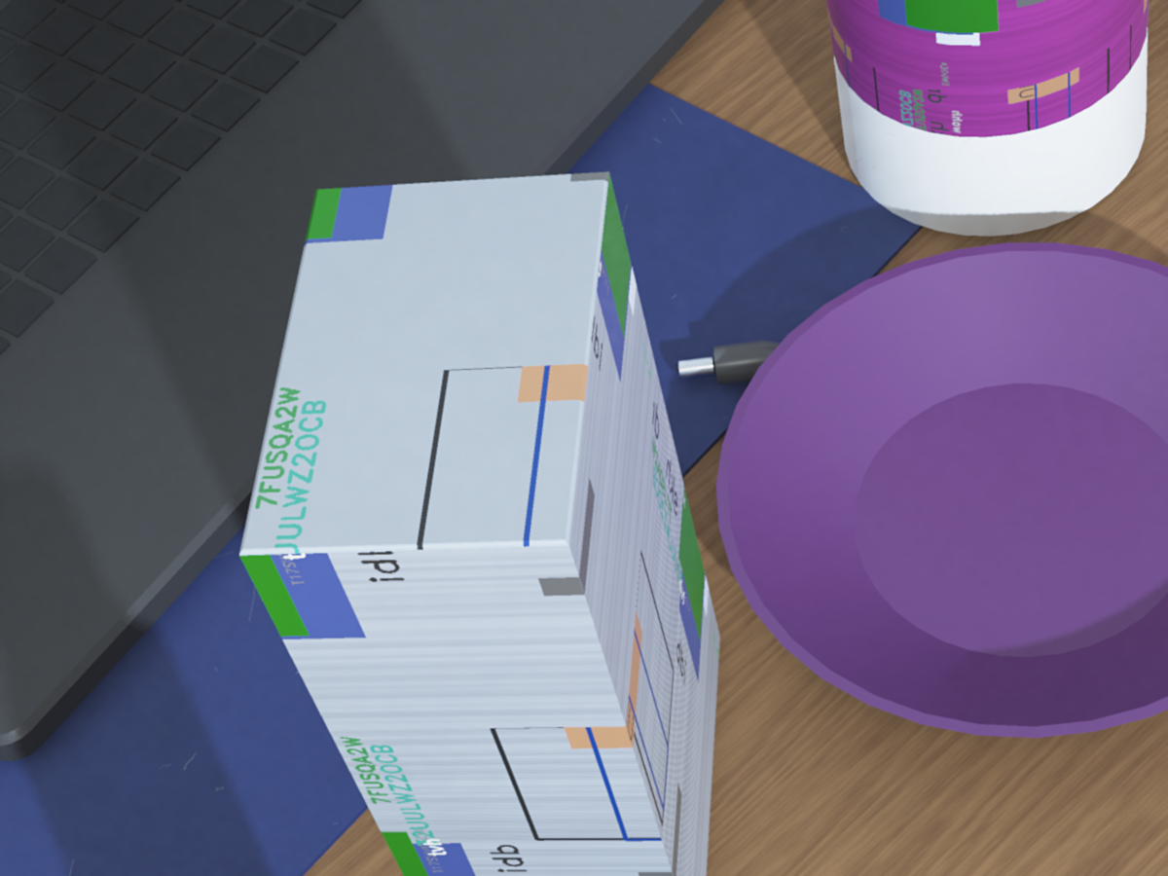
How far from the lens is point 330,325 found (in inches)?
17.60

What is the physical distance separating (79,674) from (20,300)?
13.9cm

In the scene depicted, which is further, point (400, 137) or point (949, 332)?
point (400, 137)

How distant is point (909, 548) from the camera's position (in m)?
0.599

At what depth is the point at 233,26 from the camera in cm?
75.7

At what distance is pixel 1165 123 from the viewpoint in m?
0.678

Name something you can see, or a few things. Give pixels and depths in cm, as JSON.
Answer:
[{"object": "box", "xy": [490, 532], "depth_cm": 41.0}]

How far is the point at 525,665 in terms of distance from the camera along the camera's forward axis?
17.32 inches

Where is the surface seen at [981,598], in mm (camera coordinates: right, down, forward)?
(100, 40, 586)

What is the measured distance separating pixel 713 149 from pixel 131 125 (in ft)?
0.610

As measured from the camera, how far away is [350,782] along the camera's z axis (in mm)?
588

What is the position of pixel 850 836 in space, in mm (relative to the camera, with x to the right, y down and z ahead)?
(64, 96, 556)

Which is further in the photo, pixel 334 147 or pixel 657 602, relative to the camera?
pixel 334 147

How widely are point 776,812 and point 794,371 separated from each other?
0.403 feet

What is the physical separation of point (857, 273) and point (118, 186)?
23.1cm

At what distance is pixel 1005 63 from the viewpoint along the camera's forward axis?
60.8cm

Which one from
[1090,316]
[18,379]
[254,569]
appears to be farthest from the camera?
[18,379]

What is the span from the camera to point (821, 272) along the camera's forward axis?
2.180 feet
